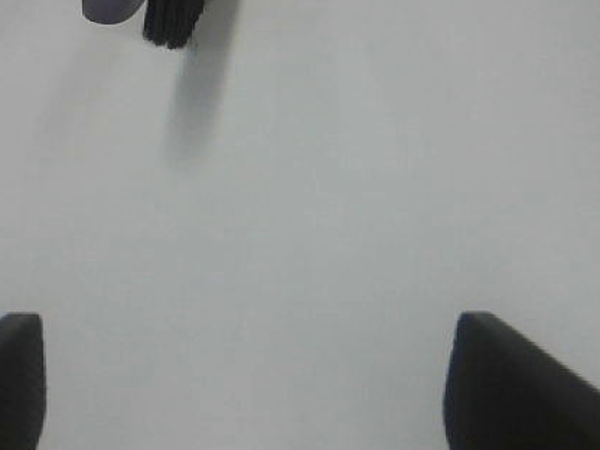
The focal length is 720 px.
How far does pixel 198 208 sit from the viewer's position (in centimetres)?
42.7

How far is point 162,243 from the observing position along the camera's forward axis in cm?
40.9

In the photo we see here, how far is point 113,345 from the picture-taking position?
0.367 meters

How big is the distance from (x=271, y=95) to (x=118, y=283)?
179 mm

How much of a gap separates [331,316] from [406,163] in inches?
5.04

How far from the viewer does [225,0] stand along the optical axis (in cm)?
55.2

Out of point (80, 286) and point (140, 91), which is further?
point (140, 91)

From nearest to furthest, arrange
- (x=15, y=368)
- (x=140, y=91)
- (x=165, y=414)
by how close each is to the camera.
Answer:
(x=15, y=368)
(x=165, y=414)
(x=140, y=91)

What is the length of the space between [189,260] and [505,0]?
35.9 centimetres

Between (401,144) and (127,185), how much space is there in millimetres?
181

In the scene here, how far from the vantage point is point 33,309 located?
37.3cm

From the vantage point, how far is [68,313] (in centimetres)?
37.5

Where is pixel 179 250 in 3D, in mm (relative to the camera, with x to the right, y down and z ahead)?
(-68, 14, 407)

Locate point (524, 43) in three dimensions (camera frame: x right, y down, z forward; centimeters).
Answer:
(17.1, -13.9, 56.1)

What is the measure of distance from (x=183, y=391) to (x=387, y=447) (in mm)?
100

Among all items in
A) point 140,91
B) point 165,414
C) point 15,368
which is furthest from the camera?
point 140,91

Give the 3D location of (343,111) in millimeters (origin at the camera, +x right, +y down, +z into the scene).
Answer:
(30, -78, 493)

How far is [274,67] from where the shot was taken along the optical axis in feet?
1.684

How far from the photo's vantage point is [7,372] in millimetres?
100

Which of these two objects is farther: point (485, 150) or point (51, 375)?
point (485, 150)

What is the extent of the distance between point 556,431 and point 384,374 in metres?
0.291

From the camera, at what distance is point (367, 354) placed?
0.382 m

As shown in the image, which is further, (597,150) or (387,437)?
(597,150)
